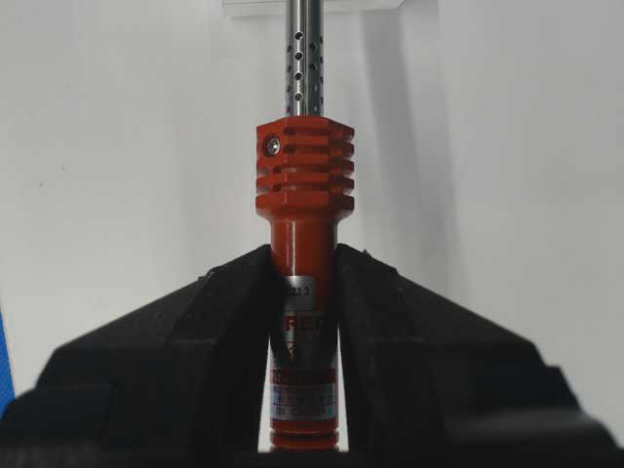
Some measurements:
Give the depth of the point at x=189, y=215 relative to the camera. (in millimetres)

210

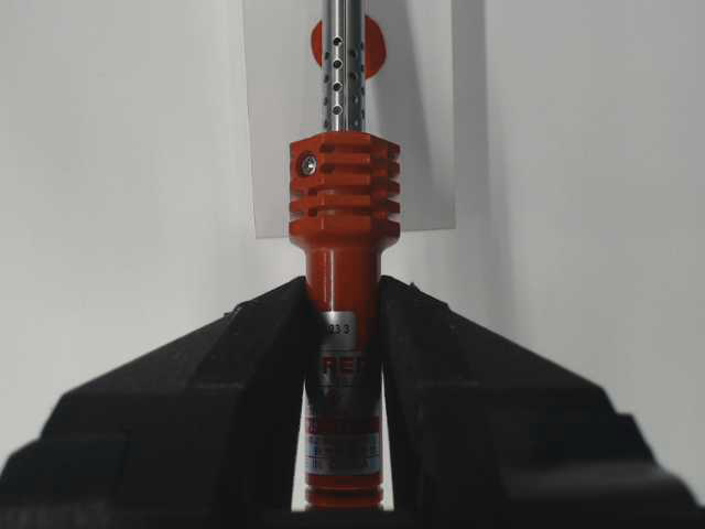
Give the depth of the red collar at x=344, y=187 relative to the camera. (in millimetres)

149

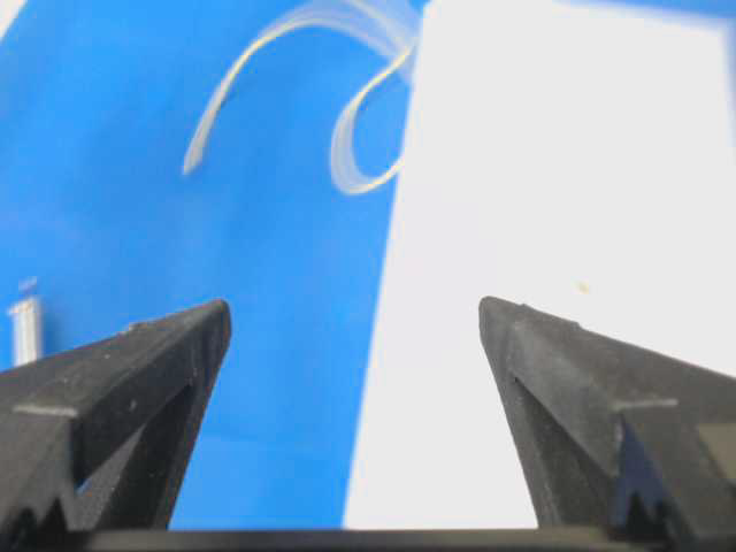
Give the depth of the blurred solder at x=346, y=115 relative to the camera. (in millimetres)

491

